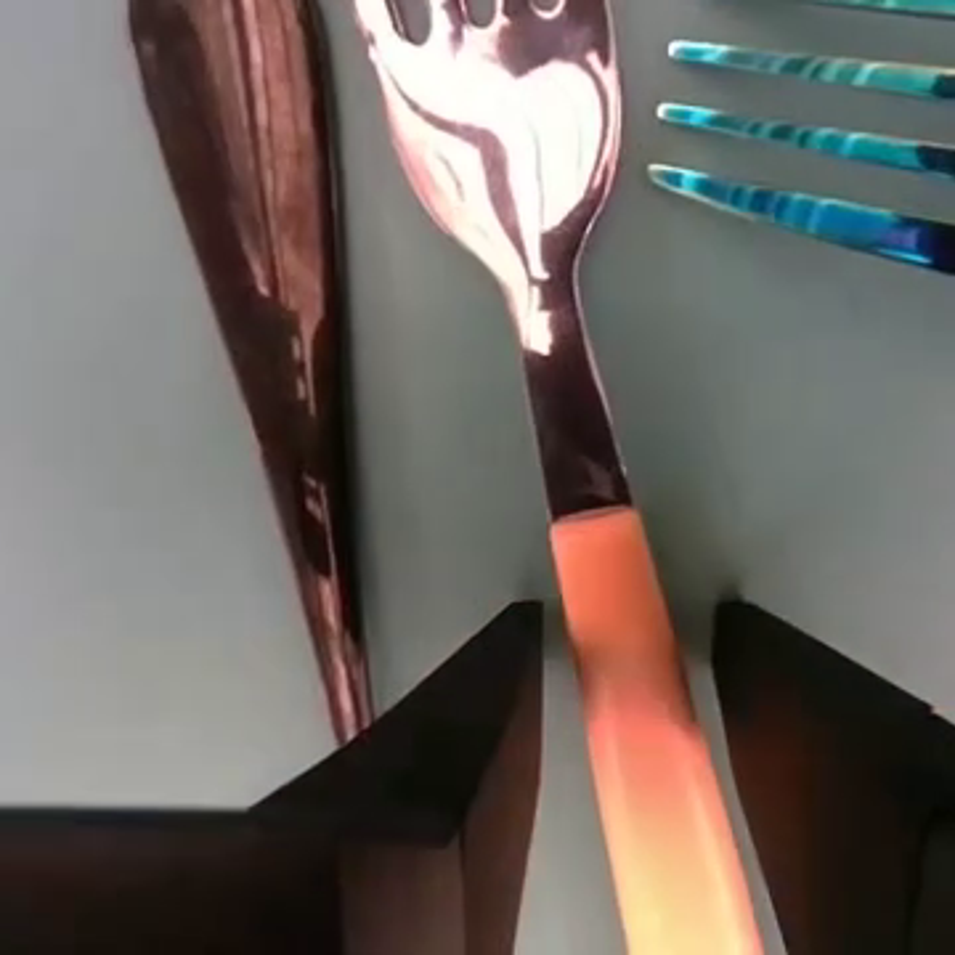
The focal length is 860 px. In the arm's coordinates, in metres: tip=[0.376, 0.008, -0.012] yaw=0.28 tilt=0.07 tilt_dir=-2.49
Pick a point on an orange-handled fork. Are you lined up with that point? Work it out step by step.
Orange-handled fork: pixel (502, 88)
Where the gripper would land: (628, 635)
Error right in the picture: about -0.012 m
Error up in the picture: about 0.063 m
Picture right, in the arm's axes = (cos(yaw), sin(yaw)) = (cos(0.28), sin(0.28)) = (0.961, 0.276)
Picture up, in the arm's axes = (-sin(yaw), cos(yaw)) = (-0.276, 0.961)
Move = error right * picture right + error up * picture up = -0.012 * (0.961, 0.276) + 0.063 * (-0.276, 0.961) = (-0.029, 0.057) m
Target = tip + move = (0.376, 0.008) + (-0.029, 0.057) = (0.347, 0.065) m
Length of the move = sqrt((-0.029)^2 + 0.057^2) = 0.064 m
Lined up (within 0.02 m)? 0.064 >= 0.02, so no
